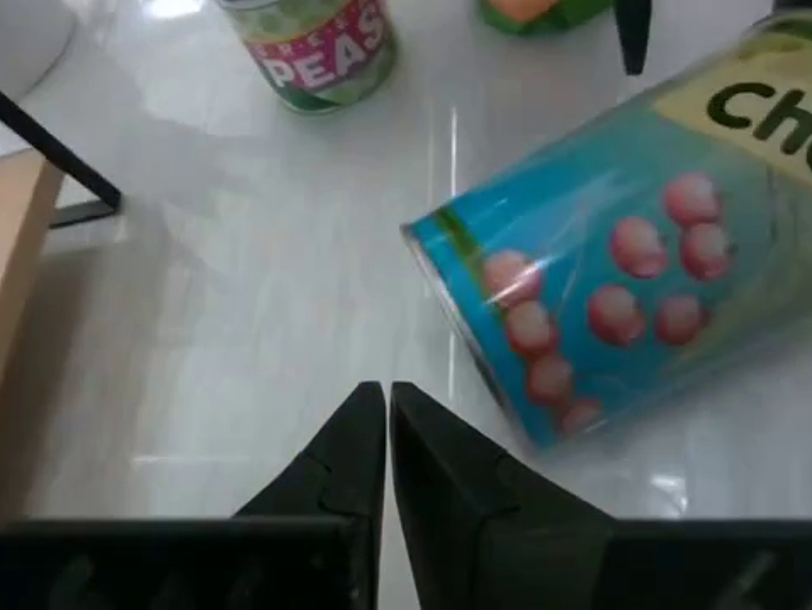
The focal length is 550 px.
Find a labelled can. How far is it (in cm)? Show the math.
Location: (673, 235)
Opposite edges: (625, 104), (759, 338)
Apparent span = √((759 − 625)² + (338 − 104)²) = 270 px
True span ≈ 5.8 cm
Distance from the camera = focal length × true span ÷ apparent span = 550 × 5.8 ÷ 270 = 11.8 cm
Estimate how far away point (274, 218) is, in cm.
23.4
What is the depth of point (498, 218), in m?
0.119
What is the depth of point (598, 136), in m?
0.120
